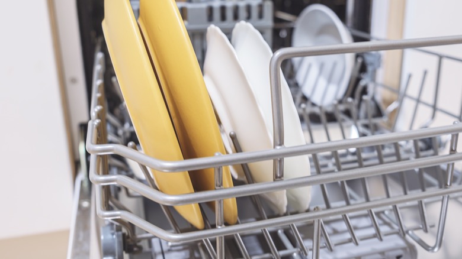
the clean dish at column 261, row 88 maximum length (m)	0.195
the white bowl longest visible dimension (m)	0.158
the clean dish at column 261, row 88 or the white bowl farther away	white bowl
